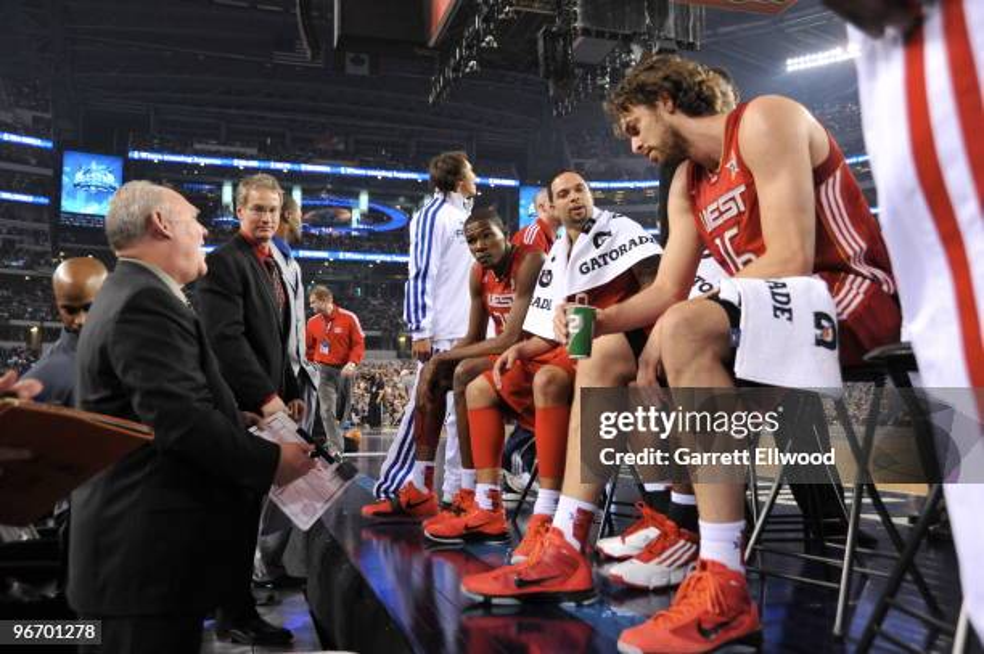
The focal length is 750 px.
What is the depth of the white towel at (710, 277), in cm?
269.5
